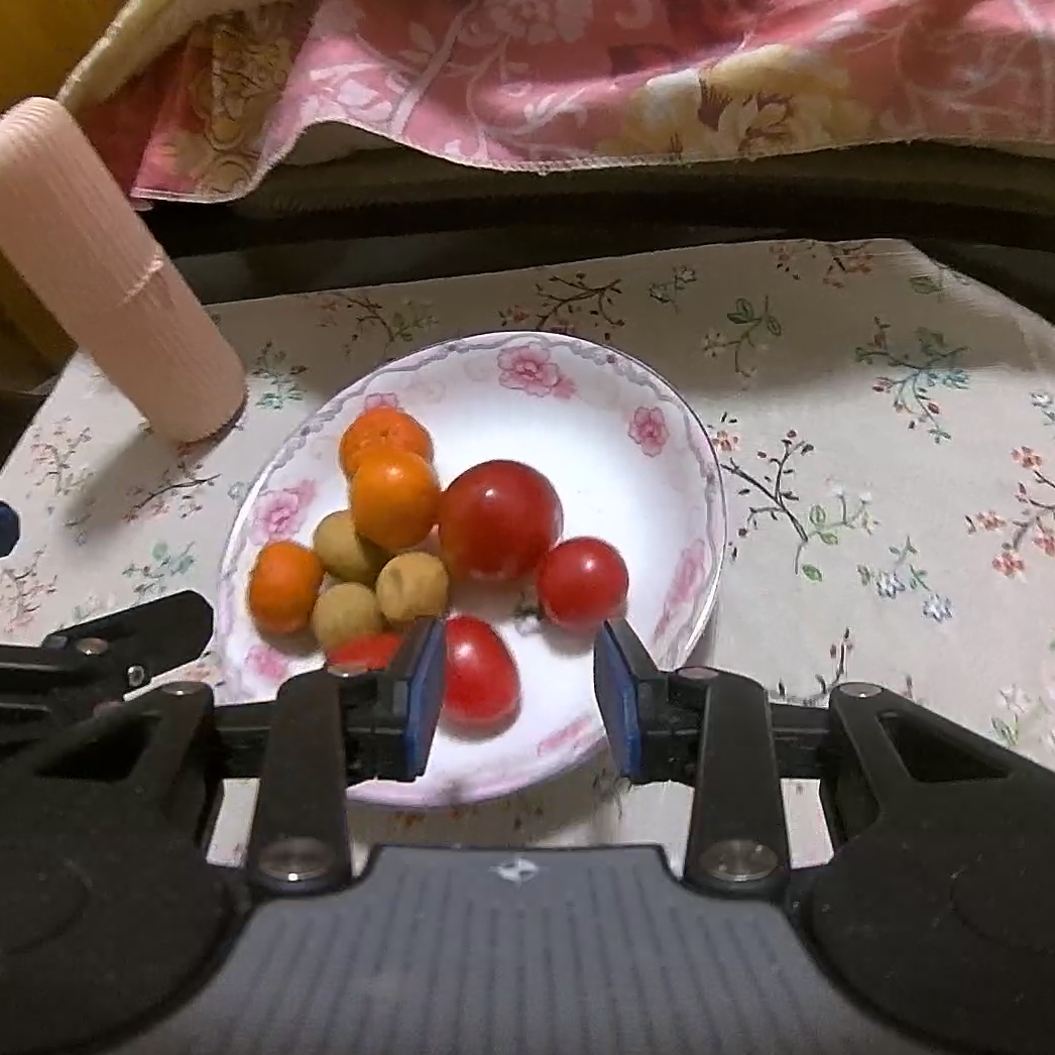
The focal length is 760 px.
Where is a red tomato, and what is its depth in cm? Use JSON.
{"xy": [500, 510], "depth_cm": 23.7}
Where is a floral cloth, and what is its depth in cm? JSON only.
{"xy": [932, 529], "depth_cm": 22.9}
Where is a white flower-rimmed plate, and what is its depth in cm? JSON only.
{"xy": [629, 460], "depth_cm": 26.8}
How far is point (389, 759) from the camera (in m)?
0.097
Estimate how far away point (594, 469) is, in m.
0.276
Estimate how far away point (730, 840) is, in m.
0.061
